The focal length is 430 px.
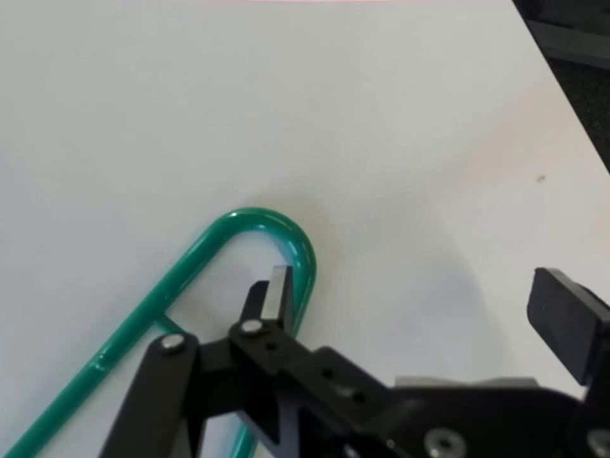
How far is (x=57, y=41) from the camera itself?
16.5 centimetres

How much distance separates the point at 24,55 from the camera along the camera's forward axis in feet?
0.543

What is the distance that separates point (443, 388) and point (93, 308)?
142 mm

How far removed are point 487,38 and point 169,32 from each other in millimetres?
120

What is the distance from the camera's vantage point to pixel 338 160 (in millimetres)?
168

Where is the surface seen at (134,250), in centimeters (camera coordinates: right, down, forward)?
(-6.6, 0.9, 17.2)

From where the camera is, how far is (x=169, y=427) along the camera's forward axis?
82 mm

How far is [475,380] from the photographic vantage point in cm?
17.6

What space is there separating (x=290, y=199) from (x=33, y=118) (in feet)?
0.330

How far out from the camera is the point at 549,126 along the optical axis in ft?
0.544

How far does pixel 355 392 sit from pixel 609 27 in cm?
101.2

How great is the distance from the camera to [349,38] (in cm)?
16.4

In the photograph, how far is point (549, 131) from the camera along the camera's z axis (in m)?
0.166

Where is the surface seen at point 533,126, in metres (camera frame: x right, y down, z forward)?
(0.089, -0.040, 0.166)
